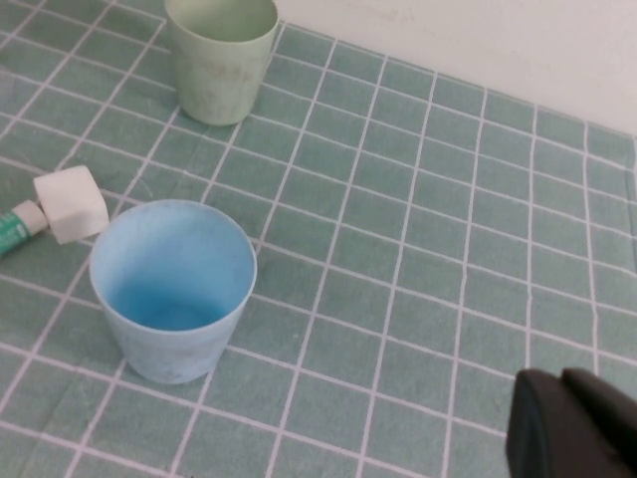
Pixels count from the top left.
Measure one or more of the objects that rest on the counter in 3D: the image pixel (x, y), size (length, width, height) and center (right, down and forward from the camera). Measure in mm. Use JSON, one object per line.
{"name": "light blue cup", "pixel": [172, 280], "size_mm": [77, 76, 89], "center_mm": [-80, 37, 327]}

